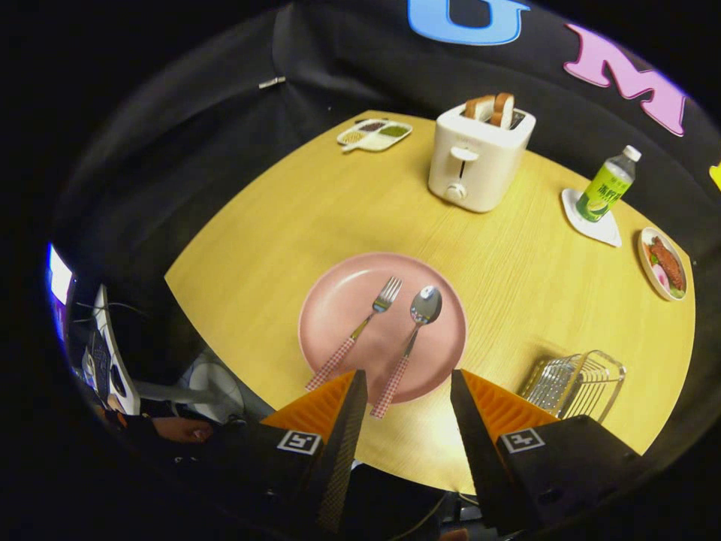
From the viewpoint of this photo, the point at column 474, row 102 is 263 mm away.
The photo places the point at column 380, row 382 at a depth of 256 mm.
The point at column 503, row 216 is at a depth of 361 mm.
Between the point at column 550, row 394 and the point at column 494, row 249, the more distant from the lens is the point at column 494, row 249.
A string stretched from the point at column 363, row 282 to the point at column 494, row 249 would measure 203 mm.
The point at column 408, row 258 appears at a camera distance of 311 mm.
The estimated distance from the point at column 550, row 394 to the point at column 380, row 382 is 211 mm.
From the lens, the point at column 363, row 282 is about 323 mm away.
